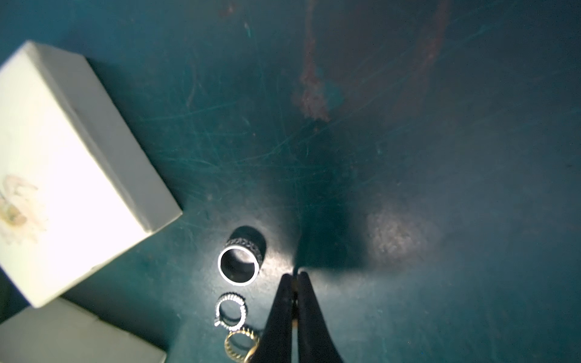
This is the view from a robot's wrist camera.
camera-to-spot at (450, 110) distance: 8.5 centimetres
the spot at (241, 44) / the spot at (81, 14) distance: 8.0 centimetres
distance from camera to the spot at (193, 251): 11.3 centimetres
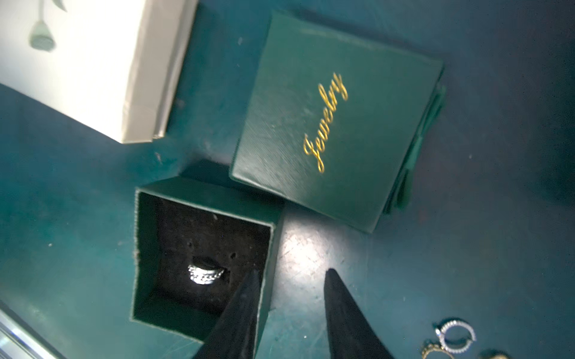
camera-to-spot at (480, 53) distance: 10.3 centimetres
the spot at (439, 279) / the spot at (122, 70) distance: 20.6 centimetres
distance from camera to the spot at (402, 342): 13.0 centimetres
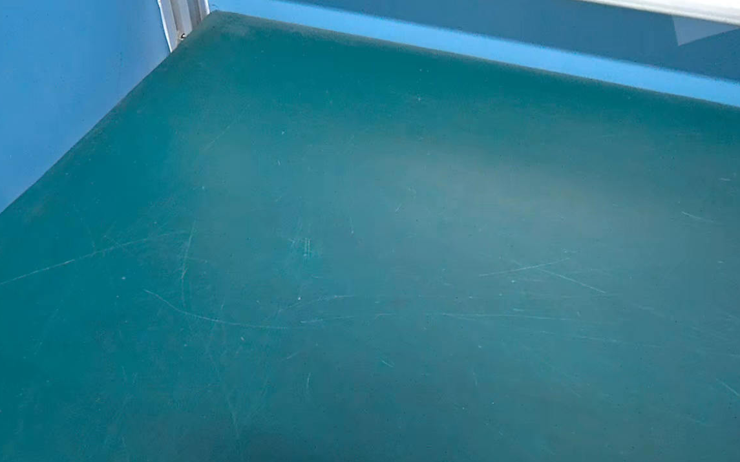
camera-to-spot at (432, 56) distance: 37.0 centimetres
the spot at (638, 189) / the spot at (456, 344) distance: 16.7 centimetres
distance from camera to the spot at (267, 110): 30.4 centimetres
